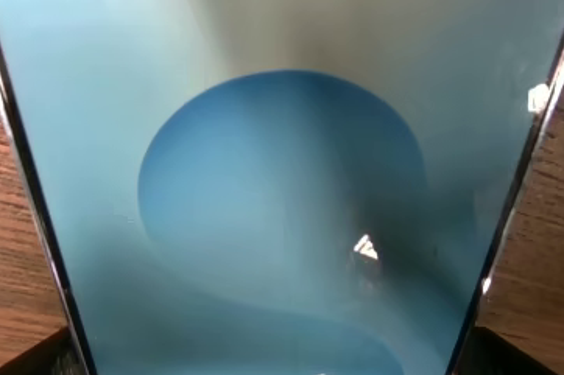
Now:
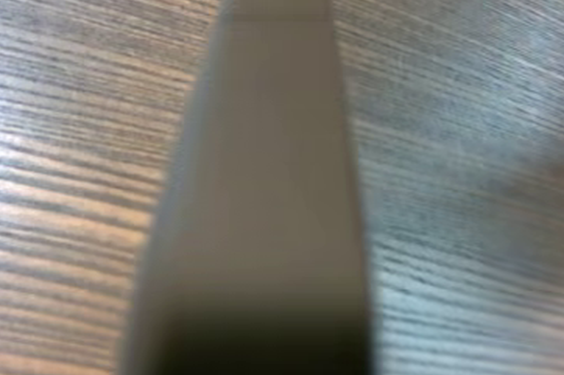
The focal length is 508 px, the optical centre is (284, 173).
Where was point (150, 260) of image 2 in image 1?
out of view
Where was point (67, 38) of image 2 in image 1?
out of view
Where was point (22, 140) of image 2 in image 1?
out of view
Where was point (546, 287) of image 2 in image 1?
out of view
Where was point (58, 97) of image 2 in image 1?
out of view
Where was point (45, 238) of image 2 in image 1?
out of view
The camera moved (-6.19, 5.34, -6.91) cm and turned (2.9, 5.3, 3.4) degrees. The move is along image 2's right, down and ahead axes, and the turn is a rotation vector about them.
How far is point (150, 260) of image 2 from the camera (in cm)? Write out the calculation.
Same point in image 1: out of view, so can't triangulate
Estimated depth ~ 17.1 cm
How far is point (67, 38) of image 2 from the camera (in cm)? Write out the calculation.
Same point in image 1: out of view, so can't triangulate
Estimated depth ~ 13.1 cm
